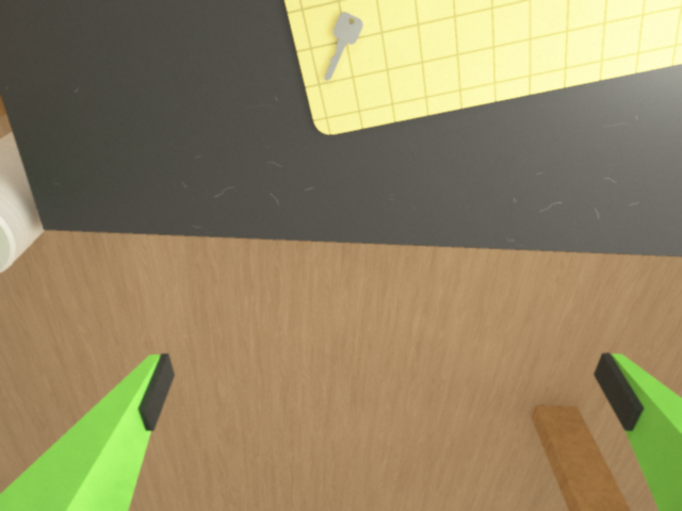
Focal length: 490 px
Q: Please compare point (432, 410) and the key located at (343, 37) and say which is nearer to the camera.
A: The key located at (343, 37).
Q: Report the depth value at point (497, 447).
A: 2.071 m.
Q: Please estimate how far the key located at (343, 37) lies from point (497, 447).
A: 2.073 m.
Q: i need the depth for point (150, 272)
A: 1.561 m.
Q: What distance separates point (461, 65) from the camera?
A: 0.369 m.
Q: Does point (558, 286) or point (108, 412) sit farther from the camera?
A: Point (558, 286).
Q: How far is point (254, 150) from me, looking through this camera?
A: 0.406 m.
